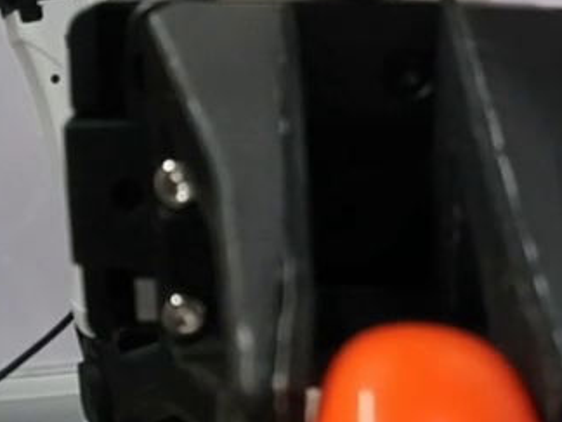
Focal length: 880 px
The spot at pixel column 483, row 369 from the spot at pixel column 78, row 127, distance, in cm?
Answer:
~9.7 cm
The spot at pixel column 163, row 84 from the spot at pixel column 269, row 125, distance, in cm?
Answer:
~2.4 cm
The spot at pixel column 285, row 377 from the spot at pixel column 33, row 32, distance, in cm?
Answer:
~43.5 cm
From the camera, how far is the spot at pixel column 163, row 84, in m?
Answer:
~0.122 m
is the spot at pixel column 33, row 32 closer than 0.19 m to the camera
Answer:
no
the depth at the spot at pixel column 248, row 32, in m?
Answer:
~0.121 m
